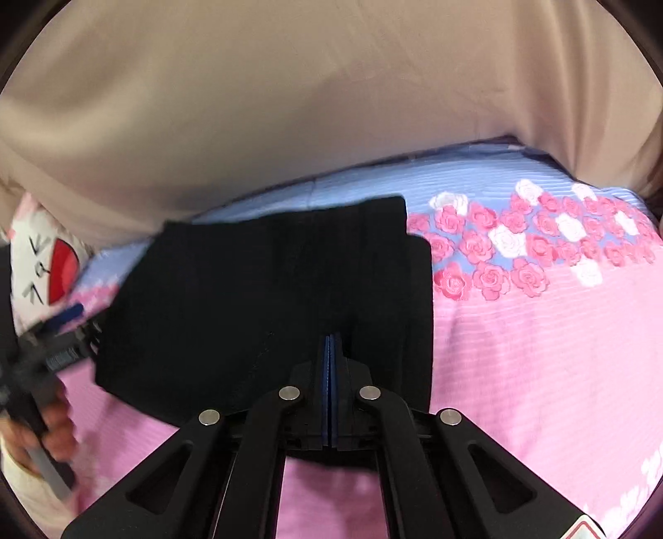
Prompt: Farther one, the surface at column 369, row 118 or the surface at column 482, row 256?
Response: Farther: the surface at column 369, row 118

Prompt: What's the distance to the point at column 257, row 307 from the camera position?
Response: I'd estimate 6.9 in.

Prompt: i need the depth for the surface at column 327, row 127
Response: 9.1 in, roughly.

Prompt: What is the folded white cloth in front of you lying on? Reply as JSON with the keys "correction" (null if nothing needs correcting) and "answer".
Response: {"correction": "The folded cloth is black, not white.", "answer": "a bed cover"}

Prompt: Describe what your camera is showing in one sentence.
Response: A black gripper points toward folded dark fabric on a bedspread decorated with roses, with a beige cushioned surface behind it and a hand holding another black device at the left.

